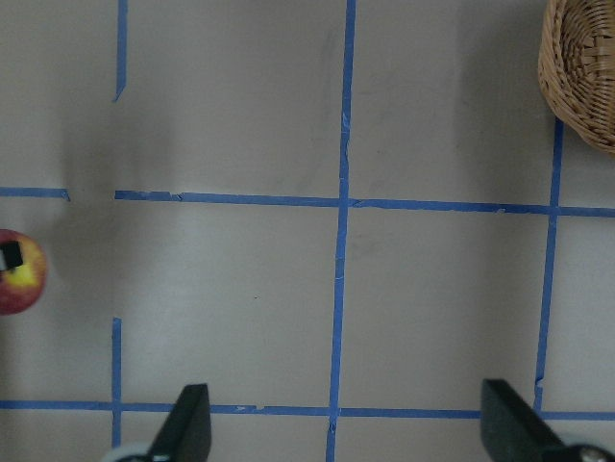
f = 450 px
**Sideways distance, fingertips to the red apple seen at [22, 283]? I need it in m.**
Left: 0.277 m

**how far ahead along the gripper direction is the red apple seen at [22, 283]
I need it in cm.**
24.9 cm

